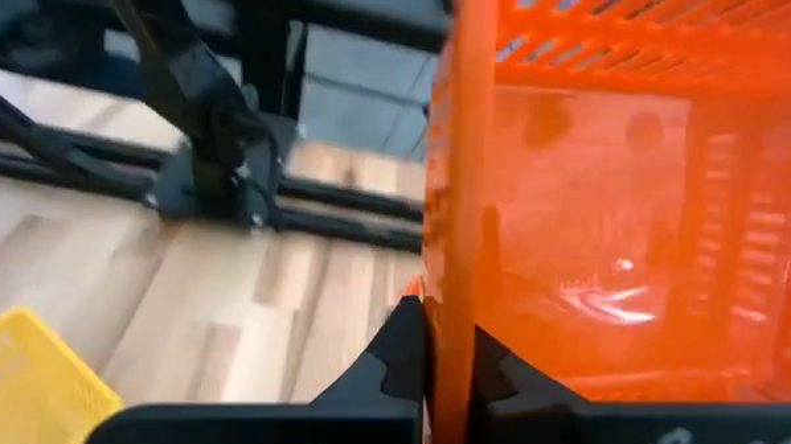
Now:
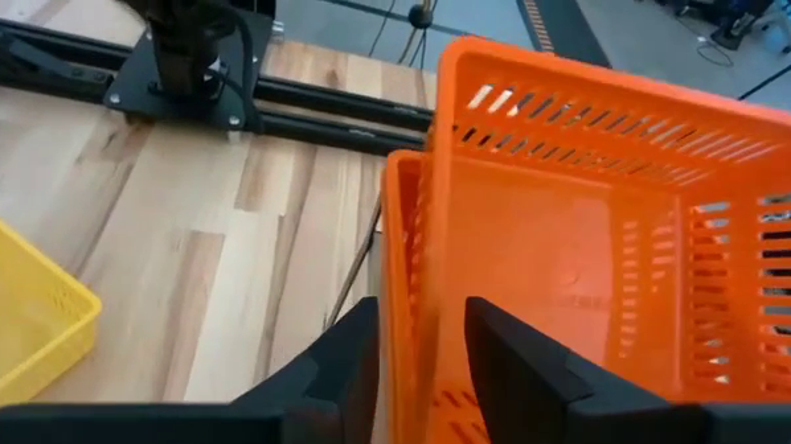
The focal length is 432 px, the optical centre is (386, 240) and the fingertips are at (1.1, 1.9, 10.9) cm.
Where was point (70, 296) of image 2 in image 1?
[93, 395]
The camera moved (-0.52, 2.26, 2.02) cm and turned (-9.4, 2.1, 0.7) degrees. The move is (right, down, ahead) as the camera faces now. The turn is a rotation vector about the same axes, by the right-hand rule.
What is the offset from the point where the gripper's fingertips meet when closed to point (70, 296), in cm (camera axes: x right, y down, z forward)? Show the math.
Match in image 1: (93, 395)
Lens distortion: small
Corrected for the turn = (93, 395) rotated by (9.4, -2.1, -0.7) degrees = (85, 325)
Shift in y = 325 - 296 = 29 px
Pixels from centre = 325 - 240 = 85 px
Depth = (focal length * move down - pixels from centre * move ahead) / shift = (432 * 2.26 - 85 * 2.02) / 29 = (976.32 - 171.7) / 29 = 804.62 / 29 = 27.7 cm
Right of the camera ~ -20.5 cm
Down from the camera ~ 3.7 cm
Offset = (right, down, depth) - fingertips = (-20.5, 3.7, 27.7) - (1.1, 1.9, 10.9) = (-21.6, 1.8, 16.8) cm
Would closing now pinch that exact spot? no
